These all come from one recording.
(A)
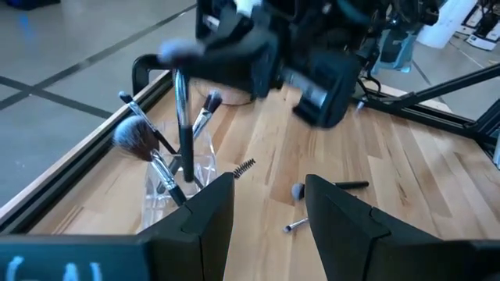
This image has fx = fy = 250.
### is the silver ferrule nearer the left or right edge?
left

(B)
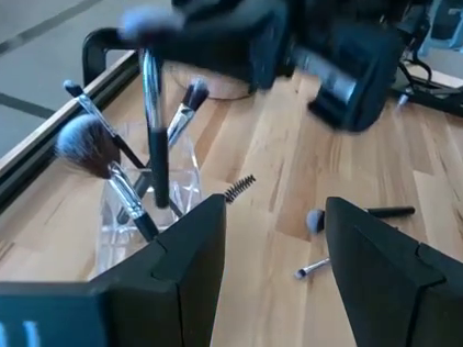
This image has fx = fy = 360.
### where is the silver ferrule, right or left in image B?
left

